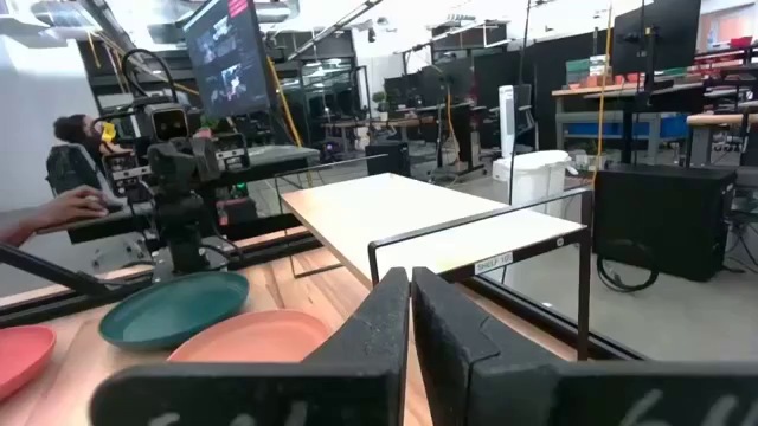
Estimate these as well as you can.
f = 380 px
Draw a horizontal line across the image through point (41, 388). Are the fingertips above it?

yes

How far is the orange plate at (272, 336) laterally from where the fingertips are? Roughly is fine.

left by 143 mm

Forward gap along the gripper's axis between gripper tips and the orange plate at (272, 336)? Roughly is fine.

306 mm

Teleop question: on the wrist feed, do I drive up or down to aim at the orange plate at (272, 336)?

down

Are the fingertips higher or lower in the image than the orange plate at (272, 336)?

higher

